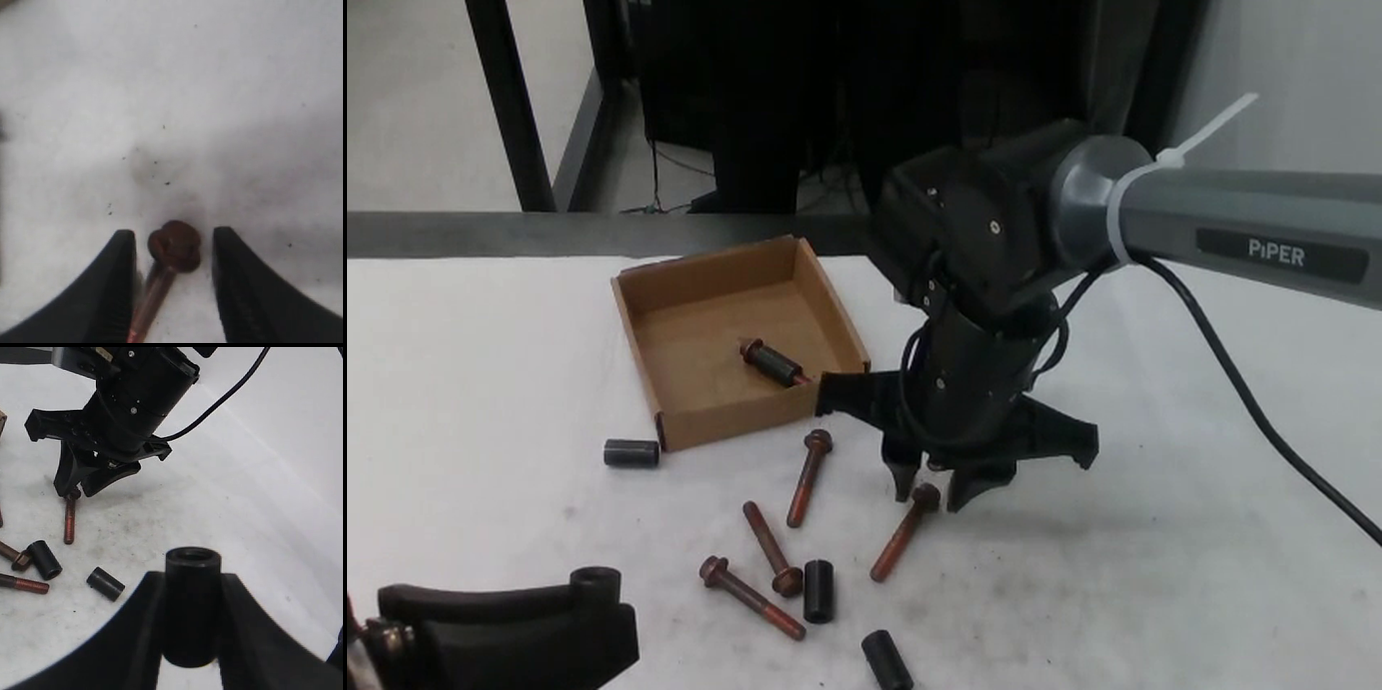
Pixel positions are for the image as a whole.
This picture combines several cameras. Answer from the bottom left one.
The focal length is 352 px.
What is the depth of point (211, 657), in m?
0.107
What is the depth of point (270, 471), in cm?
72.6
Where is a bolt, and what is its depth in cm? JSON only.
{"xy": [69, 518], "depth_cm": 36.5}
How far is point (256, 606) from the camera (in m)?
0.092
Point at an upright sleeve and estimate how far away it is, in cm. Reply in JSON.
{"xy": [192, 608], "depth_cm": 10.3}
